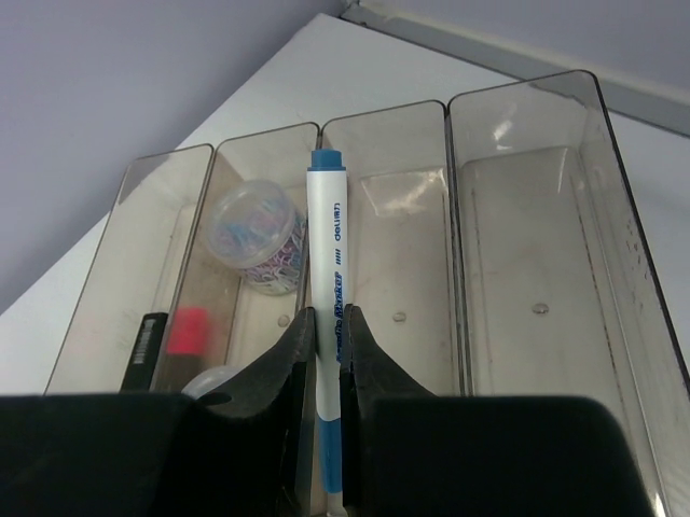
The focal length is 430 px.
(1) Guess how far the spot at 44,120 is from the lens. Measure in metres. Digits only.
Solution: 0.34
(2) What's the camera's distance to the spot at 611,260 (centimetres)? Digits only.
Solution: 23
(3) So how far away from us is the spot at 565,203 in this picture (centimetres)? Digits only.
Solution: 26
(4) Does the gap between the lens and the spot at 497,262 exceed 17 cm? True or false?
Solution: True
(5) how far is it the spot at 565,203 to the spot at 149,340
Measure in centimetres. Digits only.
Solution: 28
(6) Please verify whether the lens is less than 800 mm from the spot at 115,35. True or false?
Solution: True
